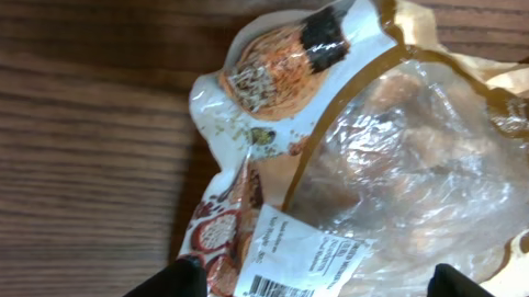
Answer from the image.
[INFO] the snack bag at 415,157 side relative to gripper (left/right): right
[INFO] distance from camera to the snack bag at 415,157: 14.0 cm
